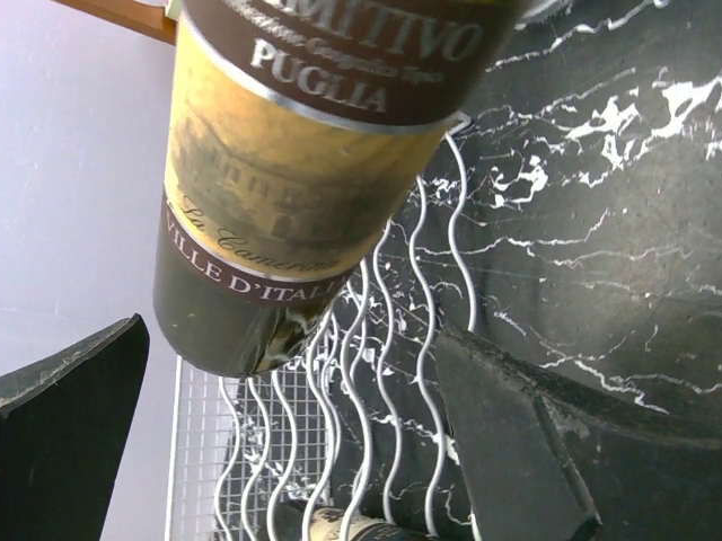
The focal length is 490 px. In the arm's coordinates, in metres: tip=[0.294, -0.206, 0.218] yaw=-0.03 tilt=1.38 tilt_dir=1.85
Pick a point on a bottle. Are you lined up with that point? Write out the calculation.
Bottle: pixel (323, 85)
Where the gripper would land if lowered vertically: (287, 333)
Error right in the picture ≈ 0.067 m
Error up in the picture ≈ 0.030 m
Picture right, in the arm's axes = (cos(yaw), sin(yaw)) = (cos(-0.03), sin(-0.03)) = (1.000, -0.030)
Picture up, in the arm's axes = (-sin(yaw), cos(yaw)) = (0.030, 1.000)
Move = error right × picture right + error up × picture up = 0.067 × (1.000, -0.030) + 0.030 × (0.030, 1.000) = (0.068, 0.028) m
Target = tip + move = (0.294, -0.206) + (0.068, 0.028) = (0.362, -0.178) m
Length of the move = √(0.068² + 0.028²) = 0.074 m
Lined up (within 0.02 m)? 0.074 ≥ 0.02, so no
